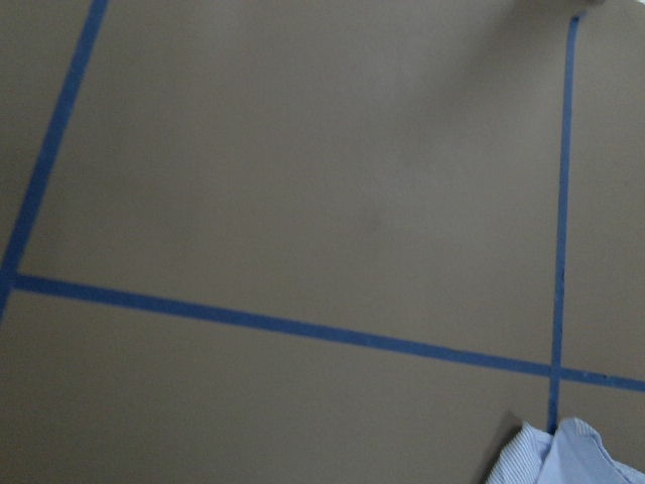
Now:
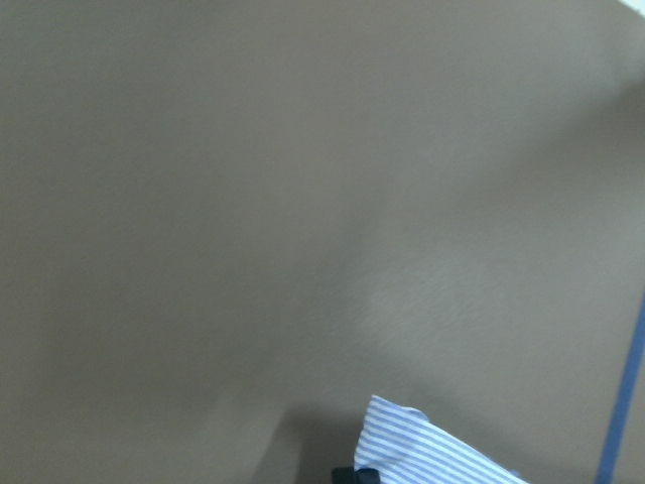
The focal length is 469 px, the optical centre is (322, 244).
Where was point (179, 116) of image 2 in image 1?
[278, 134]
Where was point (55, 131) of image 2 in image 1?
[228, 165]
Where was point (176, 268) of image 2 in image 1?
[310, 211]
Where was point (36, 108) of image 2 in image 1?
[214, 157]
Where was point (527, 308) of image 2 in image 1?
[484, 168]
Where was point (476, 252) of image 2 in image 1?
[448, 148]
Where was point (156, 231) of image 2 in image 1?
[294, 197]
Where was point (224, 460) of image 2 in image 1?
[367, 289]
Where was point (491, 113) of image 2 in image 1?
[431, 62]
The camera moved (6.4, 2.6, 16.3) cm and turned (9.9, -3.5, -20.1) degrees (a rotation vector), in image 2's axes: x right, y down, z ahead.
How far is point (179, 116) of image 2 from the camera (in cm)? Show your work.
Same point in image 1: (278, 134)
Lens distortion: small
Corrected for the turn = (278, 134) rotated by (-9.9, 3.5, 20.1) degrees = (332, 212)
Disparity in x = 332 − 179 = 153 px
Pixels from centre = 332 − 322 = 10 px
Depth = (focal length × move right − pixels from centre × move ahead) / disparity = (469 × 6.4 − 10 × 16.3) / 153 = (3001.6 − 163) / 153 = 2838.6 / 153 = 18.6 cm
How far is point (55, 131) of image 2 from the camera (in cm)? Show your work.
Same point in image 1: (228, 165)
Lens distortion: small
Corrected for the turn = (228, 165) rotated by (-9.9, 3.5, 20.1) degrees = (276, 224)
Disparity in x = 276 − 55 = 221 px
Pixels from centre = 276 − 322 = -46 px
Depth = (focal length × move right − pixels from centre × move ahead) / disparity = (469 × 6.4 − (-46) × 16.3) / 221 = (3001.6 − (-749.8)) / 221 = 3751.4 / 221 = 17.0 cm
